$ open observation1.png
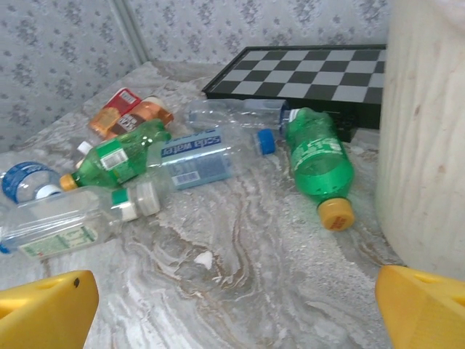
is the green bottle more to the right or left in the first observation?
Right

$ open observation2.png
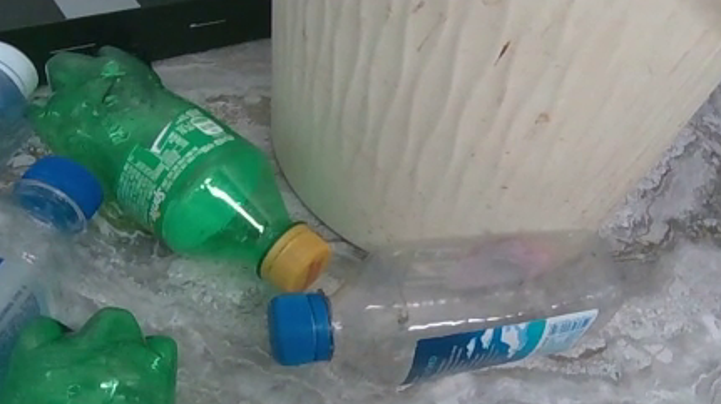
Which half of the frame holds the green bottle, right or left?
Left

